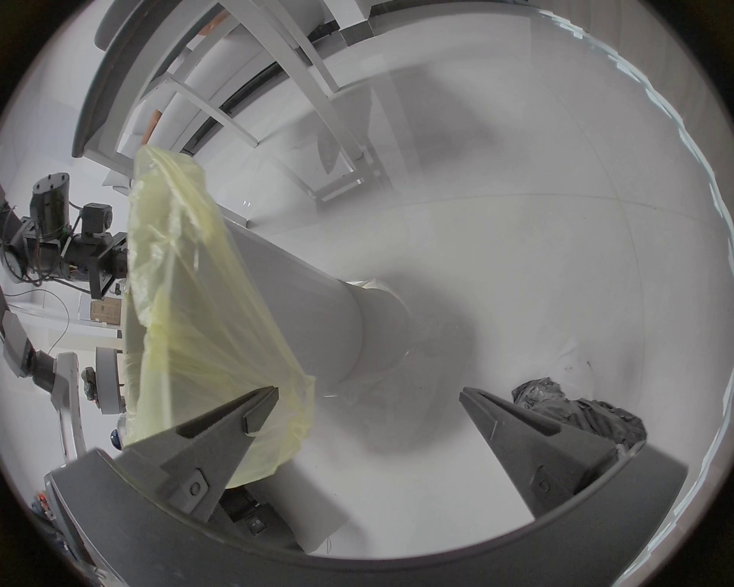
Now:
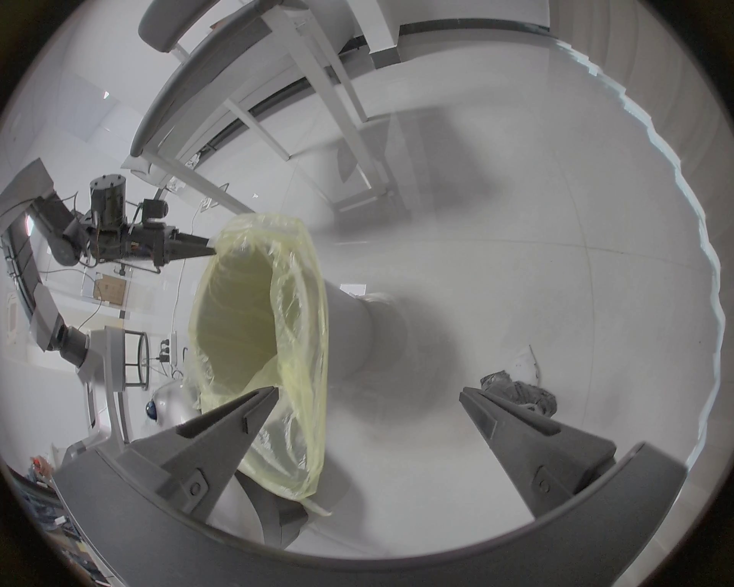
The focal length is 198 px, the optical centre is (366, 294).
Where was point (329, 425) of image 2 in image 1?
[317, 449]
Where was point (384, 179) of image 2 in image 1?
[361, 146]
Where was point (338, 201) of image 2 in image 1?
[307, 177]
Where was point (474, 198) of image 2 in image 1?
[472, 148]
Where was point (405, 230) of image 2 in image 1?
[389, 194]
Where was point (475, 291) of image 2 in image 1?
[491, 262]
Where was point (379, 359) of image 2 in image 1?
[369, 365]
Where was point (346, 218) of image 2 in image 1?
[317, 193]
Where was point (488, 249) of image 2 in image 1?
[501, 206]
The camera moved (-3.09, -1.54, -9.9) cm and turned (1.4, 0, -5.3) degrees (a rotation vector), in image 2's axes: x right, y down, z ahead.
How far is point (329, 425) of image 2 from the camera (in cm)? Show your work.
Same point in image 1: (317, 449)
Lens distortion: too large to triangulate
Depth by eye ≈ 37.7 cm
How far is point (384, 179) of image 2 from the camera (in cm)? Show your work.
Same point in image 1: (361, 146)
Lens distortion: too large to triangulate
Depth by eye ≈ 46.0 cm
